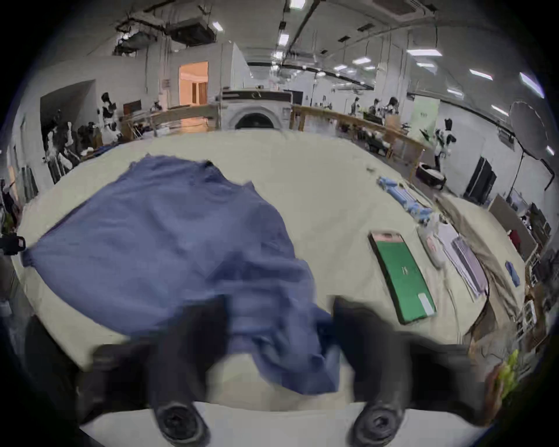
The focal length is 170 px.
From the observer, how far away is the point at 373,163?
0.651 m

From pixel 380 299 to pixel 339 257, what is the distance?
0.280 feet

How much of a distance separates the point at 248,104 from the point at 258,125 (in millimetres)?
209

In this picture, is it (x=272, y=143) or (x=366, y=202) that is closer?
(x=366, y=202)

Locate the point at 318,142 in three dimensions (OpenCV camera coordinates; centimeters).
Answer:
(20.3, -41.9, 77.1)

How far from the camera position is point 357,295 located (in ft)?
0.597

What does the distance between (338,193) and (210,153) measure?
0.429m

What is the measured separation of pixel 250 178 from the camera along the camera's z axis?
0.377 metres

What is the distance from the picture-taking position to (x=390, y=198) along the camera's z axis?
40.9 cm

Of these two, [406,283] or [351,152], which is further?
[351,152]

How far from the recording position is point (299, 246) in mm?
235

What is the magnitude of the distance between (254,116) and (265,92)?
0.227 meters

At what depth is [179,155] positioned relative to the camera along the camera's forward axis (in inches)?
19.05

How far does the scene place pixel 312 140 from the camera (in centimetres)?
79.0

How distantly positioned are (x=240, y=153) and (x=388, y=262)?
509mm

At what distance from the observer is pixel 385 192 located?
43.0cm

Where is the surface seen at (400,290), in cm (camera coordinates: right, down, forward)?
(16.7, 9.2, 17.8)

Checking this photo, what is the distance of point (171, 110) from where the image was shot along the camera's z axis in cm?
114.1

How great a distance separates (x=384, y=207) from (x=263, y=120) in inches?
50.09

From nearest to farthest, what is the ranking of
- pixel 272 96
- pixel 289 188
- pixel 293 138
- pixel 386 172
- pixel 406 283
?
pixel 406 283, pixel 289 188, pixel 386 172, pixel 293 138, pixel 272 96

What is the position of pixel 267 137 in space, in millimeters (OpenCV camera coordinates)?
(-58, -416, 726)

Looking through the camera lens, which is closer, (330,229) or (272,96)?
(330,229)

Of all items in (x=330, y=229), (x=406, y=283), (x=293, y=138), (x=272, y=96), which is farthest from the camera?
(x=272, y=96)
